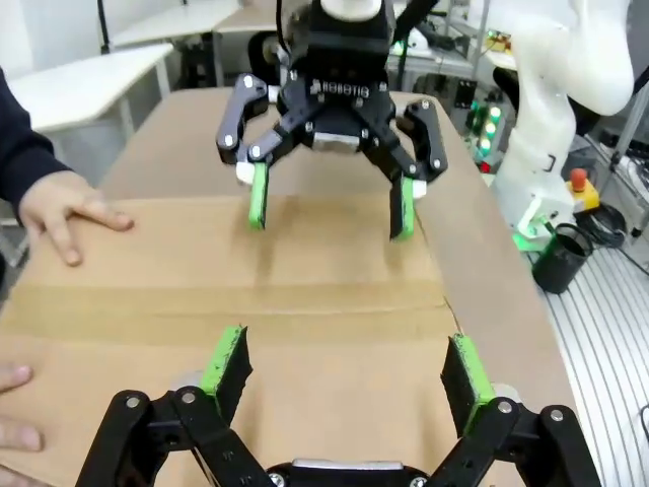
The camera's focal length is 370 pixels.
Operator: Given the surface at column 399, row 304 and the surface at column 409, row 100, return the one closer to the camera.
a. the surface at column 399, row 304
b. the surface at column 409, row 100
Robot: a.
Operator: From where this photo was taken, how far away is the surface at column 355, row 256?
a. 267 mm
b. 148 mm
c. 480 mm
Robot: a.
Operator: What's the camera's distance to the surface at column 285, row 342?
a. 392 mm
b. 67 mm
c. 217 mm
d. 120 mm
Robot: c.
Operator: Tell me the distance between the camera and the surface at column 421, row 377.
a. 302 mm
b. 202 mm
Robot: b.
